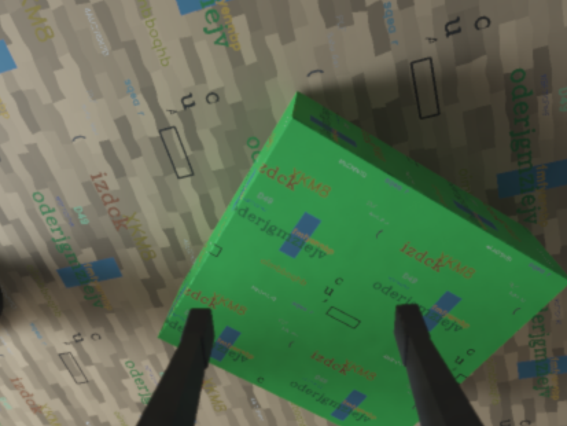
- Side of the box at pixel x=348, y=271 with respect to the end effector: left or right?
- Right, as far as I can tell.
- How much do the fingers need to go left or right to get in line with the spot at pixel x=441, y=305, in millimeters?
- About 82mm to the right.
